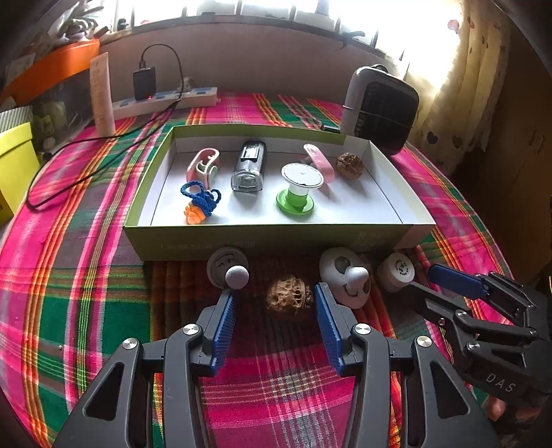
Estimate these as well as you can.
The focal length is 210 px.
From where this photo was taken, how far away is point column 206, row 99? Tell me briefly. In this image, the depth of point column 206, row 99 is roughly 323 millimeters.
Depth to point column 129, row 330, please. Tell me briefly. Point column 129, row 330 sits 98 millimeters from the camera.
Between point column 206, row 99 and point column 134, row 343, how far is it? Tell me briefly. Point column 134, row 343 and point column 206, row 99 sit about 399 millimeters from each other.
